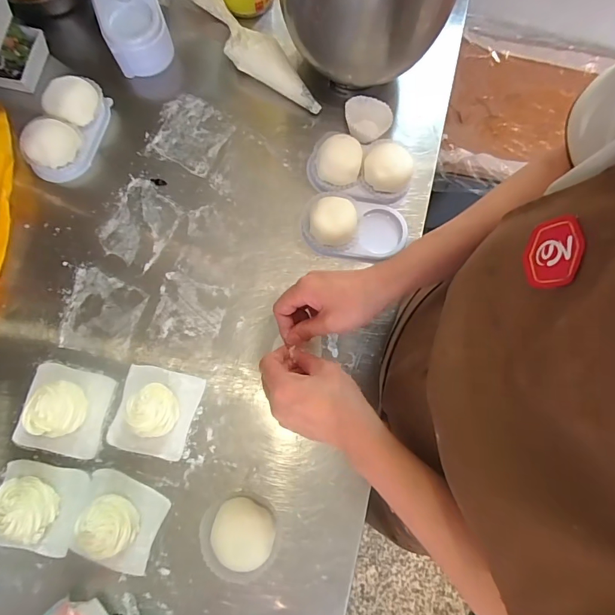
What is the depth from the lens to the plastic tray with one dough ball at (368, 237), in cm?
53.3
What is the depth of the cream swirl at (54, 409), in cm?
47.6
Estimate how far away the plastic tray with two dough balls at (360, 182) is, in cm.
55.0
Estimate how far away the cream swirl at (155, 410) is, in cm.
47.6
